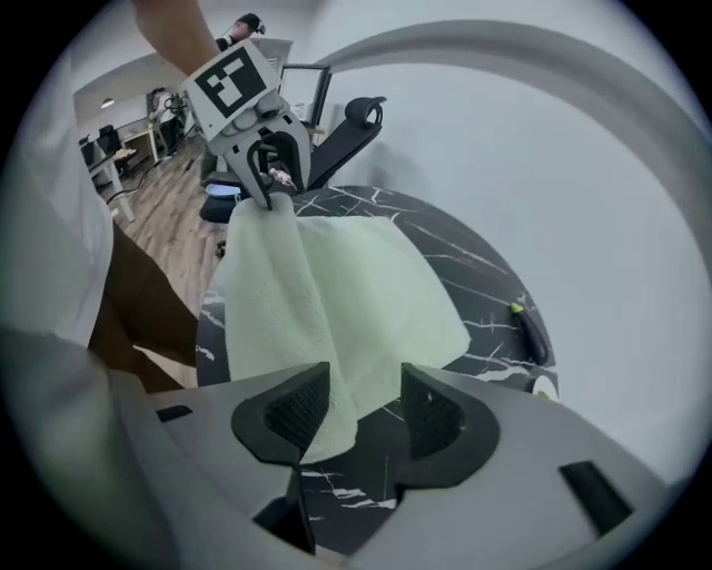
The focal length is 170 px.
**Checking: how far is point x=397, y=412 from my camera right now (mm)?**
150

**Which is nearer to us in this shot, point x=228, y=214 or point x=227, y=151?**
point x=227, y=151

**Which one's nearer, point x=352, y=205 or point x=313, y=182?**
point x=352, y=205

